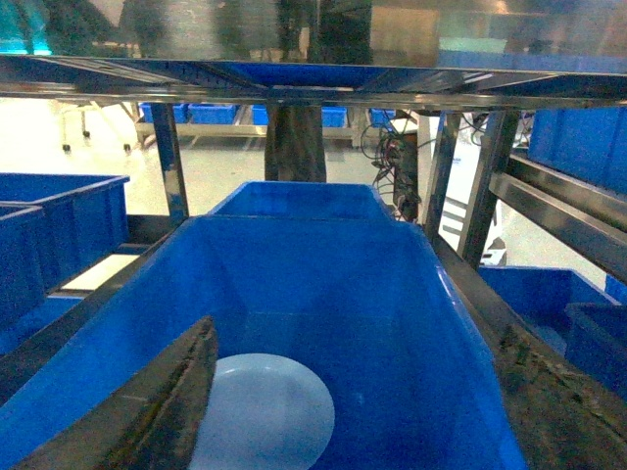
Prompt: distance camera the surface at <139, 448>
Response: 6.5 cm

Prompt: Let me know the depth of the surface at <603, 338>.
Response: 66.6 cm

Prompt: Is the camera closer to the surface at <293, 336> than to the surface at <553, 420>? (yes/no)
Response: No

Prompt: Quick check: how far is the surface at <139, 448> from the surface at <553, 420>?
Response: 7.8 cm

Prompt: is the surface at <281, 408> further away than 100 cm from cam
(yes/no)
Response: No

Prompt: How far does the surface at <199, 257> sit from the surface at <388, 430>?
Response: 33.9 cm

Prompt: How far does the camera sit from the surface at <199, 257>?
Response: 56.7 cm

Prompt: For this image, determine the depth of the surface at <388, 430>.
Response: 43.8 cm

